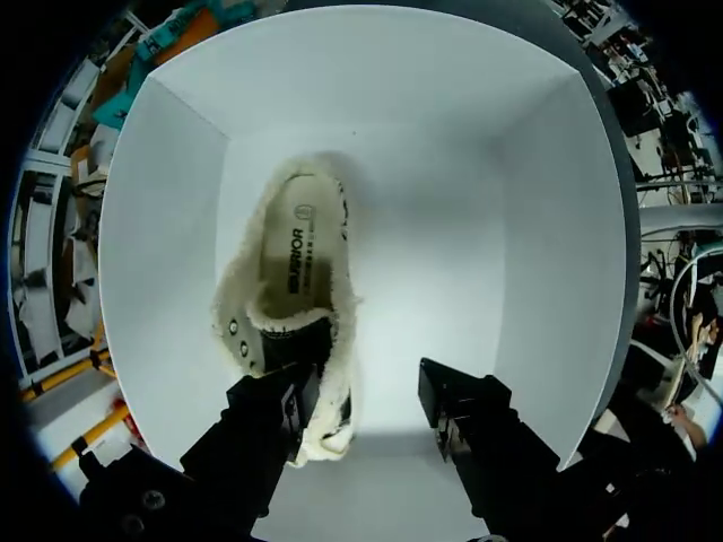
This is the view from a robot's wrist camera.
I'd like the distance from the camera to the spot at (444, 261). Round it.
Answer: 21 cm
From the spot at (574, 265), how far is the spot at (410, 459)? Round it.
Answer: 26 cm
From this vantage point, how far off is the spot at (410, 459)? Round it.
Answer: 22 cm
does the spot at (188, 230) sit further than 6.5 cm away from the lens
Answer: yep
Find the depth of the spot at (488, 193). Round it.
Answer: 20 cm
